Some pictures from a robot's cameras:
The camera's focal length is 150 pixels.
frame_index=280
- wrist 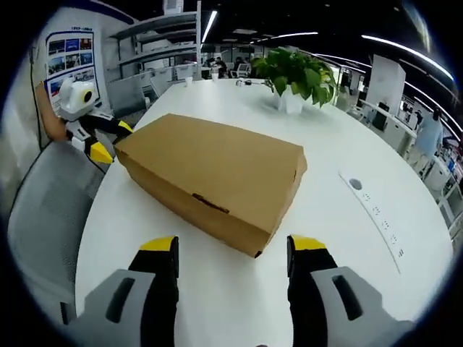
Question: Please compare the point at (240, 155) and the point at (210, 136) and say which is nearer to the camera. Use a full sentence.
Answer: Of the point at (210, 136) and the point at (240, 155), the one nearer the lens is the point at (240, 155).

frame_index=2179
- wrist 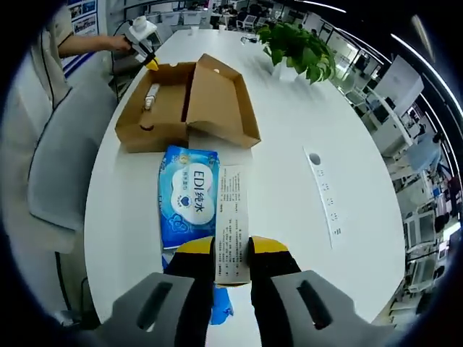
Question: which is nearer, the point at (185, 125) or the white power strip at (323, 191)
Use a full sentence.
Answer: Of the point at (185, 125) and the white power strip at (323, 191), the camera is closer to the point at (185, 125).

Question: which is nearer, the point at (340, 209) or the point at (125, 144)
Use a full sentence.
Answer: Out of the point at (340, 209) and the point at (125, 144), closest to the camera is the point at (125, 144).

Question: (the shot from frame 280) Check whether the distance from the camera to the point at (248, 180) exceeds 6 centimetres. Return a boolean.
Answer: true

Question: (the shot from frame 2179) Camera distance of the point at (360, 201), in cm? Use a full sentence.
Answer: The distance from the camera to the point at (360, 201) is 35.0 centimetres.

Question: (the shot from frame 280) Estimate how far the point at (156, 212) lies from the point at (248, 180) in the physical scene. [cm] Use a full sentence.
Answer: The straight-line distance between the point at (248, 180) and the point at (156, 212) is 17.1 centimetres.

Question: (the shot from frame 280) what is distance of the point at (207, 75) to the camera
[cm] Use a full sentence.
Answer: The z-distance from the camera to the point at (207, 75) is 466.8 centimetres.

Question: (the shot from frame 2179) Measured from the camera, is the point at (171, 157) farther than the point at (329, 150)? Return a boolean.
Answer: false

